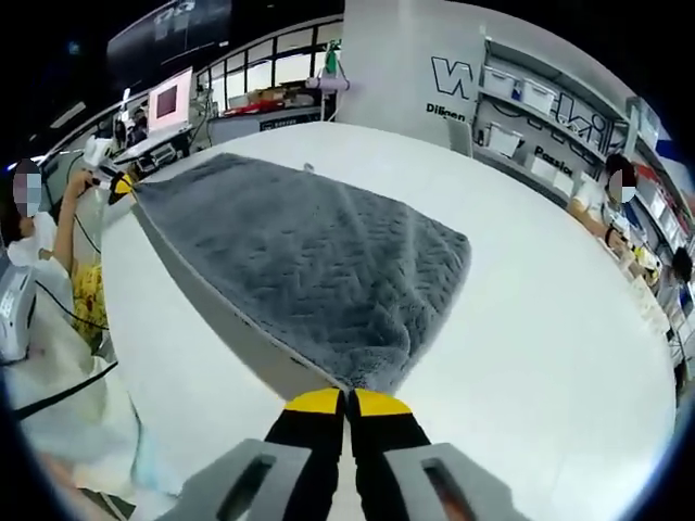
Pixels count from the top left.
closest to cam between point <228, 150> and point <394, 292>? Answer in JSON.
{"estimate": "point <394, 292>"}
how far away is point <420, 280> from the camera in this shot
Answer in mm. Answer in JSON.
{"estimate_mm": 236}
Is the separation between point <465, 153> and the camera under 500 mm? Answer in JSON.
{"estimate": false}
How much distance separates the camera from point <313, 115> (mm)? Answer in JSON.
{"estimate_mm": 2193}
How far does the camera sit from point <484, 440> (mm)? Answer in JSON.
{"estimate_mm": 129}
